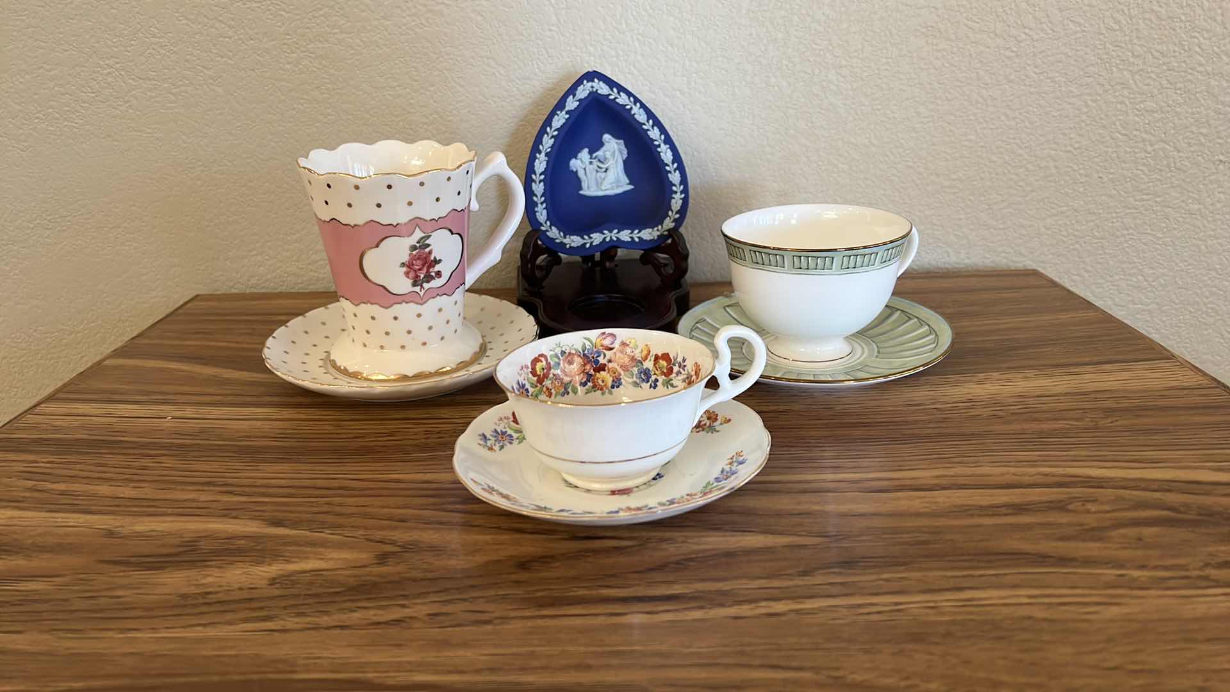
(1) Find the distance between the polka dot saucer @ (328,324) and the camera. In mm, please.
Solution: Roughly 696 millimeters.
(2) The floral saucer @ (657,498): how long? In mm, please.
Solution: Best guess, 131 millimeters.
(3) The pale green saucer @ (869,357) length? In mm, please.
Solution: Estimated 146 millimeters.
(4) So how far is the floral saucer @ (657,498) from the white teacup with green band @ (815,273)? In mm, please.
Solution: 165 millimeters
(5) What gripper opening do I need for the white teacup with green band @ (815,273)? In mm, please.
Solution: Looks like 95 millimeters.
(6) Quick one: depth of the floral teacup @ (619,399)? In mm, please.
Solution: It's 556 millimeters away.
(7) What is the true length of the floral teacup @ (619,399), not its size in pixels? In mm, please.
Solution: Somewhere around 108 millimeters.
